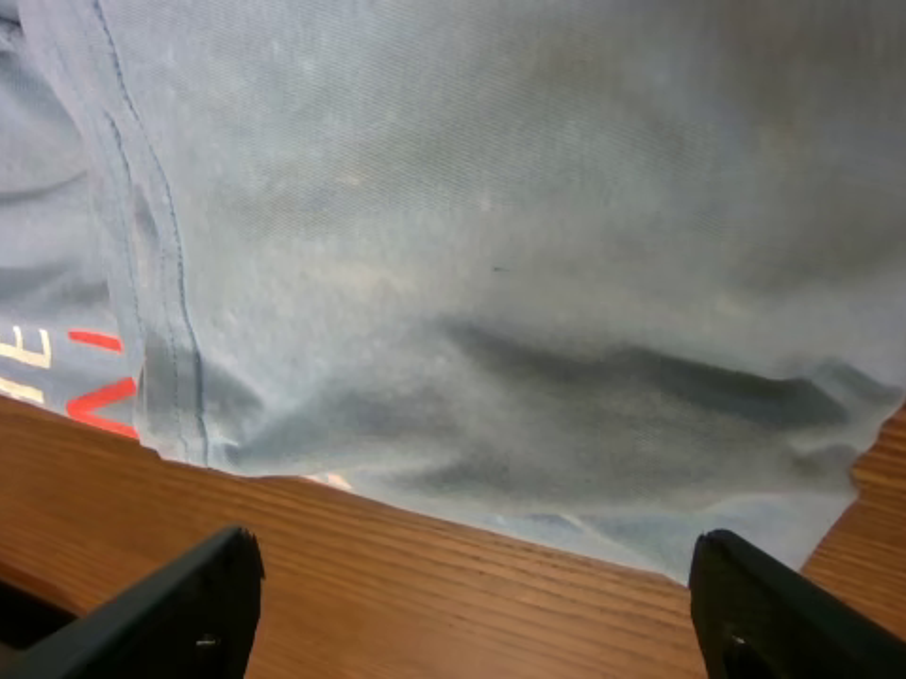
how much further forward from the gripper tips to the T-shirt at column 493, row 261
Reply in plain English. The approach-axis offset between the TCP and the T-shirt at column 493, row 261 is 3 inches.
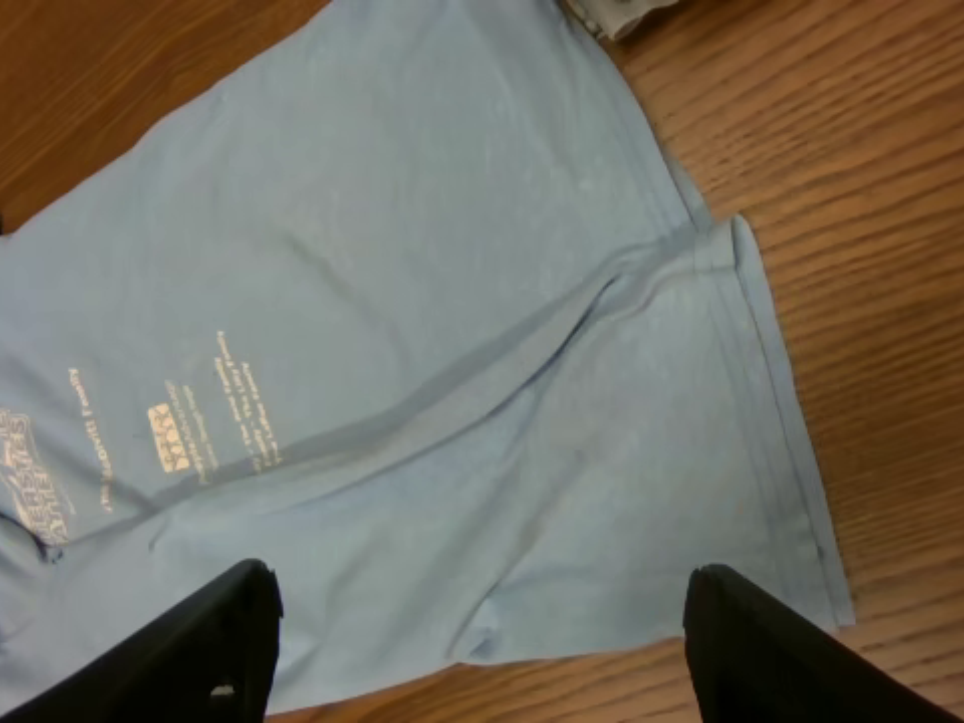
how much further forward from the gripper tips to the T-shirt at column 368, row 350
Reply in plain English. The approach-axis offset between the TCP and the T-shirt at column 368, row 350 is 9 inches.
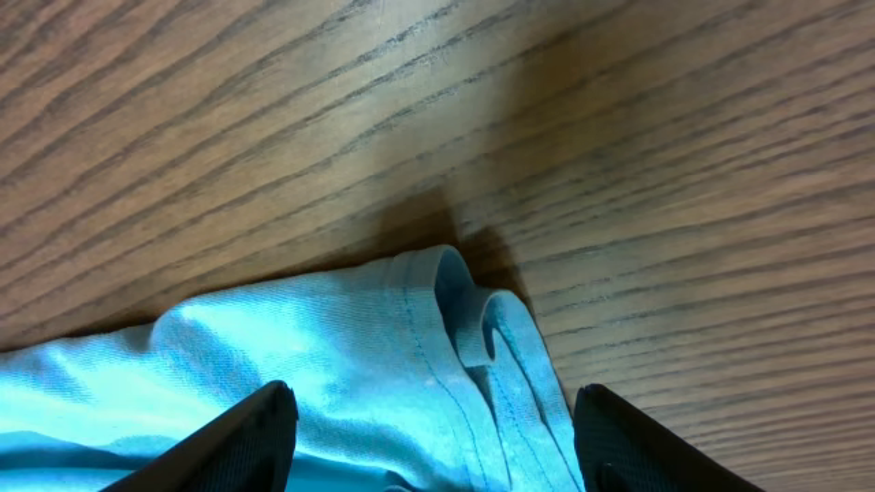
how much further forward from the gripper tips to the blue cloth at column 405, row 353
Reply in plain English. The approach-axis offset between the TCP and the blue cloth at column 405, row 353 is 1 inch.
